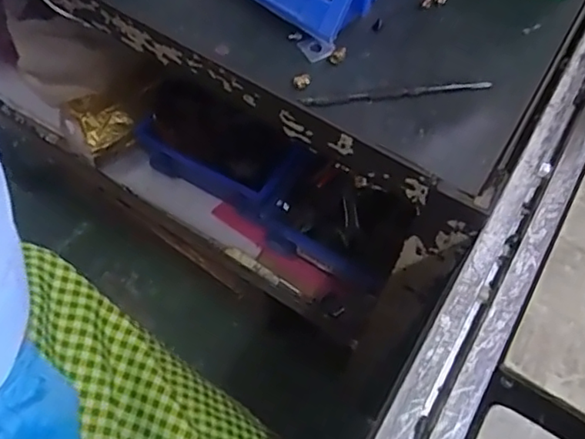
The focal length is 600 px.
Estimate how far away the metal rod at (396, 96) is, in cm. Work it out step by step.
Endpoints: (303, 103), (492, 85)
True size ~ 13.1 cm
Size in the image = sqrt((492 - 303)**2 + (103 - 85)**2) = 190 px
Distance from the camera = focal length * true size / size in the image = 600 * 13.1 / 190 = 41.4 cm
